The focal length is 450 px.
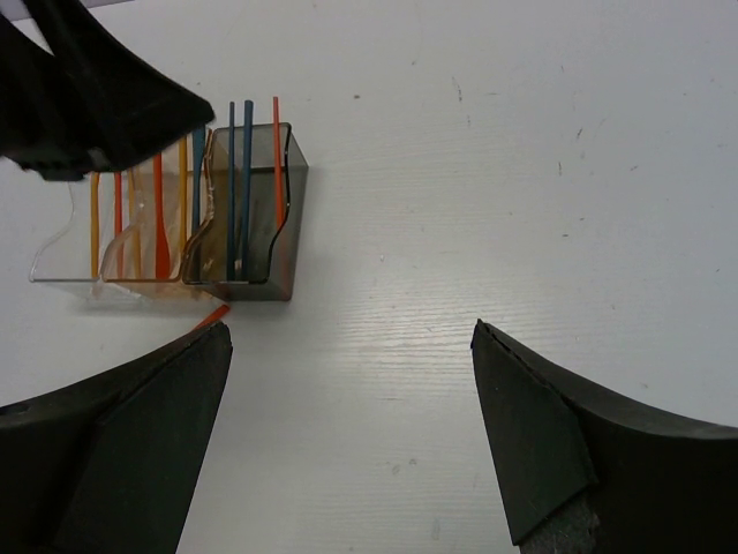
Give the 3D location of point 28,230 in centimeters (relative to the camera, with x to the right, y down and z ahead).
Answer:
(-40.0, -6.3, 52.3)

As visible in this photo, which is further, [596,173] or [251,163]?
[251,163]

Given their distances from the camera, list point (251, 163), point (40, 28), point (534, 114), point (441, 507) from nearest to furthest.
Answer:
point (40, 28), point (441, 507), point (534, 114), point (251, 163)

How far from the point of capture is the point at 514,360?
0.108m

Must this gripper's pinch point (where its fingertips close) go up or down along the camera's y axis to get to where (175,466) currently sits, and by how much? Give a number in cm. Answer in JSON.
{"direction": "down", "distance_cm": 2.8}

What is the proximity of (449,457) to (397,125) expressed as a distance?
1.063 ft

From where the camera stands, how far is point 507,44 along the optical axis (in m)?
0.475

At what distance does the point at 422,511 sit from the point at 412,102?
0.388 meters

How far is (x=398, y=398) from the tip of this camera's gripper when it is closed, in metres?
0.242

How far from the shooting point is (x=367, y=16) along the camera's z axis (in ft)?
1.733

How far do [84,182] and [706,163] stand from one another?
1.954 feet

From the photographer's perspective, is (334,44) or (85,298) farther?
(334,44)

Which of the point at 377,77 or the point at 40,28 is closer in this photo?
the point at 40,28

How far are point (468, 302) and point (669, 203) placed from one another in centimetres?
19.3

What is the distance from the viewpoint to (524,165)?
42.4cm

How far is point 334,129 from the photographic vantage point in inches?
18.97

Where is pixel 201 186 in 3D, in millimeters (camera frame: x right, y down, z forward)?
(-163, -95, 436)

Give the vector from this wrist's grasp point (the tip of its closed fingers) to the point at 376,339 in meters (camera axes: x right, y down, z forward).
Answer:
(0.012, 0.032, 0.247)

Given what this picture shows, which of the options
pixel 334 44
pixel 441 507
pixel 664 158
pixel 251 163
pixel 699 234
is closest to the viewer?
pixel 441 507

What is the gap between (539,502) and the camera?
0.093 metres

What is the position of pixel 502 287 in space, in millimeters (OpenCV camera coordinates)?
(114, 3, 390)

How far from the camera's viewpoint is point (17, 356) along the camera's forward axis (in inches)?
18.37

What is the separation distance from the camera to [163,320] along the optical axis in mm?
446

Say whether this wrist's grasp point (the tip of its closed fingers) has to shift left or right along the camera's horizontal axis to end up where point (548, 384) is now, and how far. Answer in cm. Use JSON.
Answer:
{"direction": "right", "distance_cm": 4.3}

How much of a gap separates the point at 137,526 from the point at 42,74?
217 mm

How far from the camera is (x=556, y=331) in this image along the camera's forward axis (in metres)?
0.369

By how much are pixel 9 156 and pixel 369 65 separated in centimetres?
37.5
